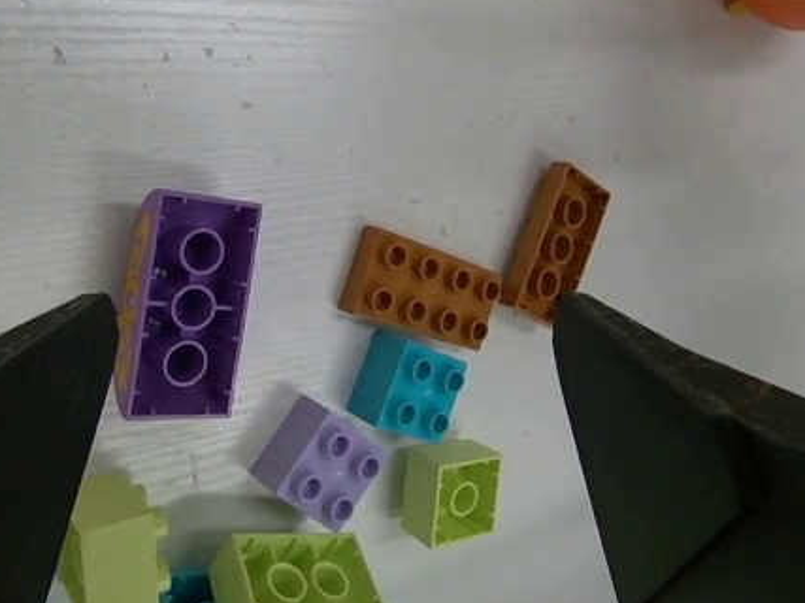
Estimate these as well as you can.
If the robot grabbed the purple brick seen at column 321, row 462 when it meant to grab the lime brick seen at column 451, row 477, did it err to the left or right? left
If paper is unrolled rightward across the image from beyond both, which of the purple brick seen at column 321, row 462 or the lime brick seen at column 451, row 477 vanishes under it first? the purple brick
